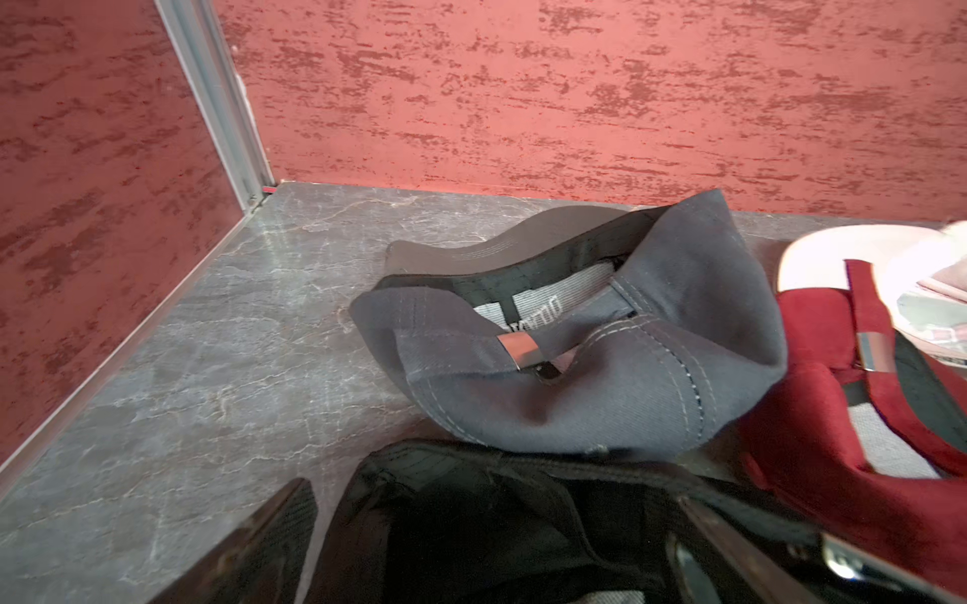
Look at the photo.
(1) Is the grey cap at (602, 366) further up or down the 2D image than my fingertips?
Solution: up
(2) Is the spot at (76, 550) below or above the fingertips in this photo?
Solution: below
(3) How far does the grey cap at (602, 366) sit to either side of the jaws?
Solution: right: 4 cm
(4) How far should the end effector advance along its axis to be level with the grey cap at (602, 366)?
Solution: 3 cm
